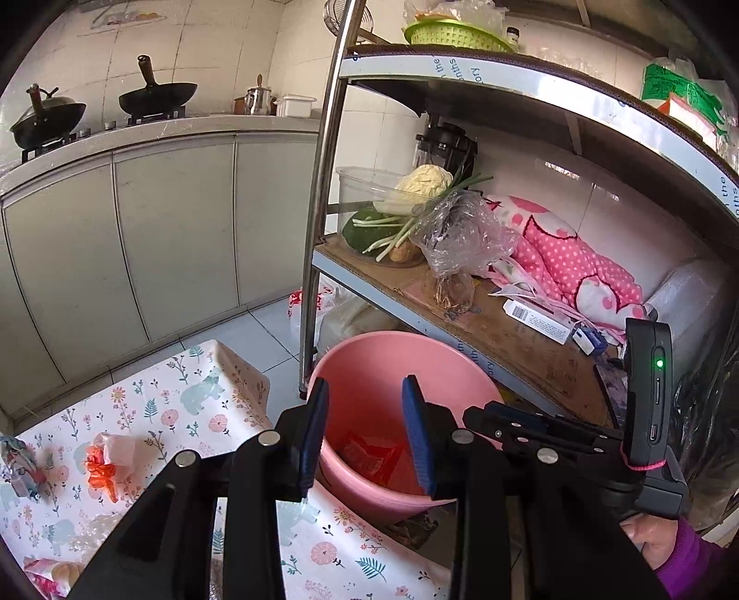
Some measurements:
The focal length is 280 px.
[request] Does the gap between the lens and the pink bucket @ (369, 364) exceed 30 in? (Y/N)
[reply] N.
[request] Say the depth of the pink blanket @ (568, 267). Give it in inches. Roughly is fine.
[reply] It's roughly 19 in from the lens.
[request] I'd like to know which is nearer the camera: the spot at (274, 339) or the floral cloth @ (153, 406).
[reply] The floral cloth @ (153, 406) sits closer.
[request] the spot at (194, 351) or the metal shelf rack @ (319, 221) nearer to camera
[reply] The spot at (194, 351), I think.
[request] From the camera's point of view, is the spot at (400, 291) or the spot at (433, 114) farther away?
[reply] It's the spot at (433, 114).
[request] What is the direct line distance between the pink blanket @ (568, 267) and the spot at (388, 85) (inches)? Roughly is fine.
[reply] Roughly 21 in in a straight line.
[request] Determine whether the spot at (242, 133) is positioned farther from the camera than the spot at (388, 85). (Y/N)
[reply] Y.
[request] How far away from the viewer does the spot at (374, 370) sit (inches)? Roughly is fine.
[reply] It's 15 in away.
